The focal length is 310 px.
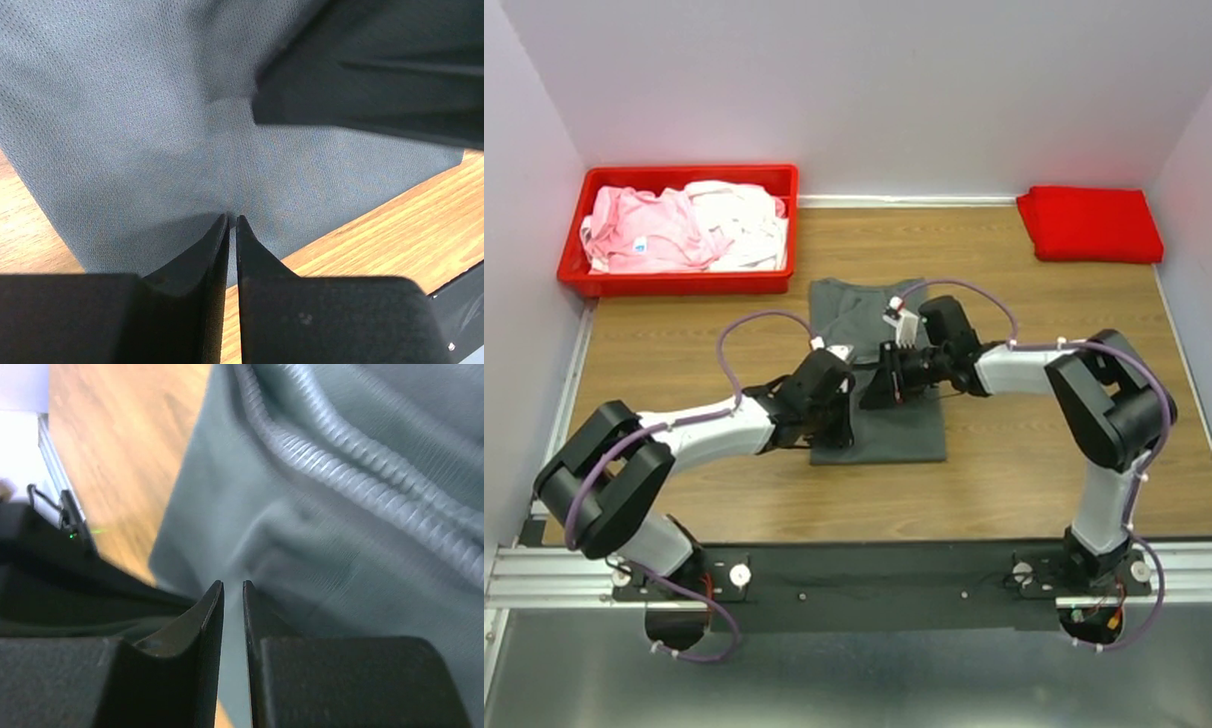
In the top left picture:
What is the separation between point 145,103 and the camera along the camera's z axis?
0.12 meters

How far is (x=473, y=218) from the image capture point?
248mm

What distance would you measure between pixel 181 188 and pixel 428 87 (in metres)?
0.10

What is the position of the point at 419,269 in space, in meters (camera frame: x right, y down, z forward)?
(0.142, 0.070, 0.244)

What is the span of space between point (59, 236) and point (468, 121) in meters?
0.15

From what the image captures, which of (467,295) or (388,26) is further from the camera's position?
(467,295)

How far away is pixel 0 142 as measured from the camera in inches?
4.15

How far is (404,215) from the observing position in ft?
0.70

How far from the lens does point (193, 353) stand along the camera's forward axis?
0.204ft

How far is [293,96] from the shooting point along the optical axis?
100 millimetres

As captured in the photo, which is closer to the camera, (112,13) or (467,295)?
(112,13)

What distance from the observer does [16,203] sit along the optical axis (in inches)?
4.81

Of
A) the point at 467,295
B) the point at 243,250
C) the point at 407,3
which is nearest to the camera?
the point at 407,3

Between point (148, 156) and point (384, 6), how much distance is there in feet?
0.32

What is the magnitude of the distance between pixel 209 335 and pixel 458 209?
245 millimetres

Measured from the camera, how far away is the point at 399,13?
75 mm

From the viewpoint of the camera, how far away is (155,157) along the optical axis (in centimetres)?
12.9

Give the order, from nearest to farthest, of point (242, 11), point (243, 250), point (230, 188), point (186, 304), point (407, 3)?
point (186, 304) < point (407, 3) < point (243, 250) < point (242, 11) < point (230, 188)

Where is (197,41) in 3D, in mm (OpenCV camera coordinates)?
(-17, -54, 118)

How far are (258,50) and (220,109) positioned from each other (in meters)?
0.03

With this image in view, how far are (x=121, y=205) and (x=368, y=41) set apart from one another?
0.11 metres

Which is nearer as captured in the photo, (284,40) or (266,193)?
(284,40)

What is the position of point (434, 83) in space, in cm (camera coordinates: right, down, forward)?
(5.3, -2.7, 8.4)
